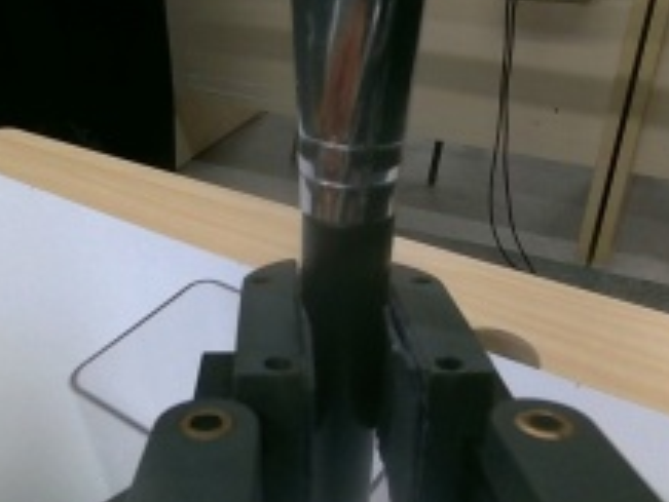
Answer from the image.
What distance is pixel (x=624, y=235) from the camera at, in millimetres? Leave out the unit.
1622
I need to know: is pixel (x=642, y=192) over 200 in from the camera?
no
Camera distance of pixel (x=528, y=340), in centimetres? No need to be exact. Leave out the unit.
37
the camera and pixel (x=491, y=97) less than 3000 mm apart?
yes
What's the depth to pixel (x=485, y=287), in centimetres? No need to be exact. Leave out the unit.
41
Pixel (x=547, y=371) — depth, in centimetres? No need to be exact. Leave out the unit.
35
